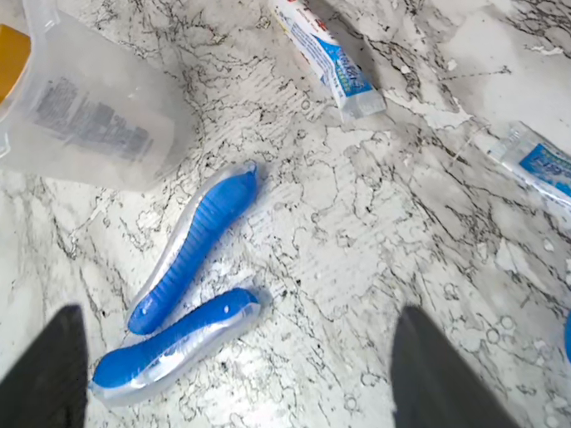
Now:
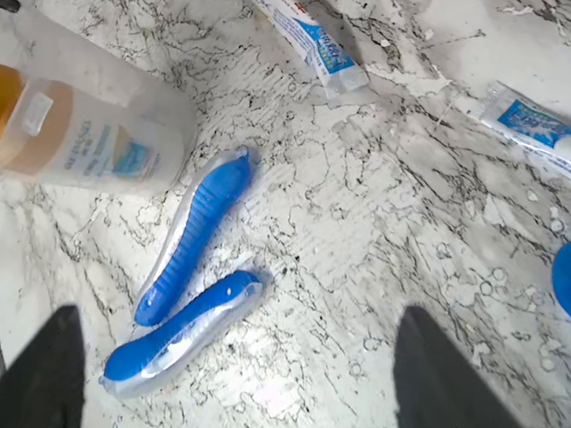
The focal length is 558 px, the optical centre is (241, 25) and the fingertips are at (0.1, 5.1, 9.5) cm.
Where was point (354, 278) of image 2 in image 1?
[356, 310]
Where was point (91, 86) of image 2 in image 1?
[99, 81]
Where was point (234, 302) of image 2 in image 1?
[231, 321]
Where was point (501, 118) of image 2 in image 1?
[522, 162]
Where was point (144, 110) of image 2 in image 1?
[151, 112]
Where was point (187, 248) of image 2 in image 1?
[186, 259]
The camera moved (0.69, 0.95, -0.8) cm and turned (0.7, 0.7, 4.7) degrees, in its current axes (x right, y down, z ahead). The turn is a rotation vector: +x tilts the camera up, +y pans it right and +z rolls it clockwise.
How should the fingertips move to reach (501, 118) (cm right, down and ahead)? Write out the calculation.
Same point in image 1: (522, 162)
Lens distortion: small, but non-square pixels can throw off triangulation
Depth ≈ 25.7 cm
Right of the camera ≈ 12.0 cm
Down from the camera ≈ 4.0 cm
Offset = (right, down, depth) - fingertips = (12.0, 4.0, 25.7) - (0.1, 5.1, 9.5) = (11.9, -1.1, 16.2) cm
Between the fingers? no
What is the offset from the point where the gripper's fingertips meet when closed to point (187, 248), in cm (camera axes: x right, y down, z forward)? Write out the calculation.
Same point in image 1: (186, 259)
Lens distortion: small
Without the rotation = (186, 259) rotated by (-0.7, -0.7, -4.7) degrees = (199, 271)
Disparity in y = 271 - 248 = 23 px
Pixels from centre = 271 - 25 = 246 px
Depth = (focal length * move down - pixels from centre * move ahead) / disparity = (558 * 0.95 - 246 * (-0.8)) / 23 = (530.1 - (-196.8)) / 23 = 726.9 / 23 = 31.6 cm
Right of the camera ≈ -3.1 cm
Down from the camera ≈ 11.8 cm
Offset = (right, down, depth) - fingertips = (-3.1, 11.8, 31.6) - (0.1, 5.1, 9.5) = (-3.2, 6.7, 22.1) cm
Between the fingers? no
